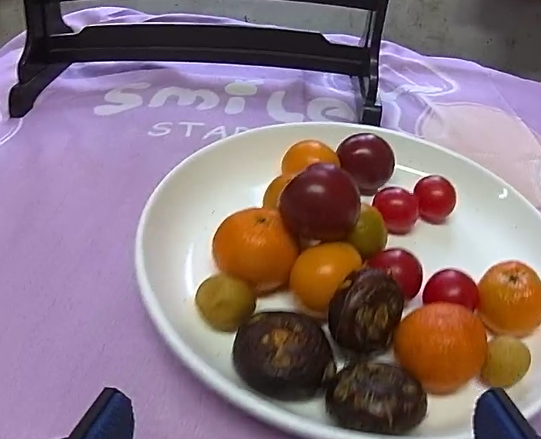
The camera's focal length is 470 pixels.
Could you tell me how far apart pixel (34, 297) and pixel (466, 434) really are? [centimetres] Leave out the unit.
23.1
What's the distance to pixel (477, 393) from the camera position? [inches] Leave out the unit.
8.1
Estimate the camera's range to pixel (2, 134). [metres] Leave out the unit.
0.381
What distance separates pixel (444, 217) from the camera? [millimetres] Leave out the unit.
310
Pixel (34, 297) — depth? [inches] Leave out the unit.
9.5
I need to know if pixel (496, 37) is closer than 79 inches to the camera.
yes
